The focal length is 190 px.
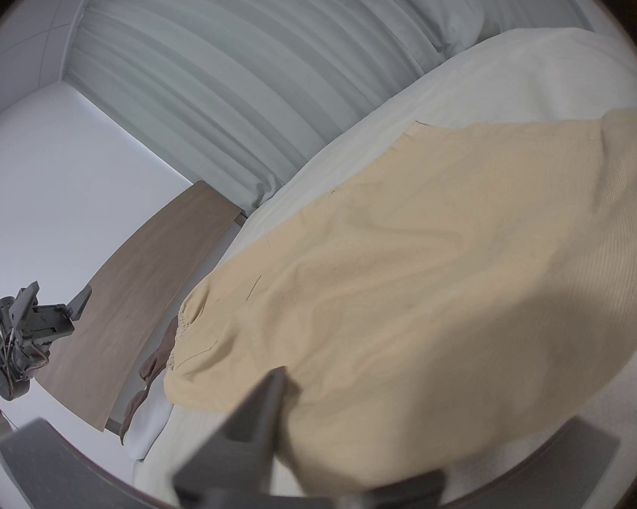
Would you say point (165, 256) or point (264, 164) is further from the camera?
point (264, 164)

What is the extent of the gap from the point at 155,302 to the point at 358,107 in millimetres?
1368

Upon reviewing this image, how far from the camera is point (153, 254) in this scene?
0.81m

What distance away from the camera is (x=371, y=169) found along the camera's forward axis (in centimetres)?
20.2

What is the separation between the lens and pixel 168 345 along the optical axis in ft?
1.20

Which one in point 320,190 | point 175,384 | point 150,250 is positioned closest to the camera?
point 175,384

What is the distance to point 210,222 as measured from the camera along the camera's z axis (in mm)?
1142

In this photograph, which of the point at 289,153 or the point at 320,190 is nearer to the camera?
the point at 320,190

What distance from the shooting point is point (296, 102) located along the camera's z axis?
0.86m

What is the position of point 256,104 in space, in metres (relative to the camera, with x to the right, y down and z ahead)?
(-0.312, -0.800, 0.862)

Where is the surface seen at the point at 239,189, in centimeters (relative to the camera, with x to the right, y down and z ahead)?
(-52.2, -44.0, 121.3)

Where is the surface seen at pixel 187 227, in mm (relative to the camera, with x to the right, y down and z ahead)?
(-774, -172, 1012)

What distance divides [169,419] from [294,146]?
3.958 feet

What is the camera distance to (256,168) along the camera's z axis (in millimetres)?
1157

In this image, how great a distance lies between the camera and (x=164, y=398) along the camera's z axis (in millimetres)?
239

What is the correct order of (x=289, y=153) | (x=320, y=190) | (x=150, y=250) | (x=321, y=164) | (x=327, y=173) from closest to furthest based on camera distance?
(x=320, y=190), (x=327, y=173), (x=321, y=164), (x=150, y=250), (x=289, y=153)

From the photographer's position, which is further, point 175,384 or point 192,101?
point 192,101

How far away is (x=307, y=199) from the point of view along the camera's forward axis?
1.357 ft

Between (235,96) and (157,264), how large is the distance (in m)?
0.98

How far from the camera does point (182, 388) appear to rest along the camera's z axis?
6.20 inches

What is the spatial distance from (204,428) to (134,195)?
1.36 m

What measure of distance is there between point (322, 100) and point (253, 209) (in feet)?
2.63

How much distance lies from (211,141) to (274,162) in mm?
434
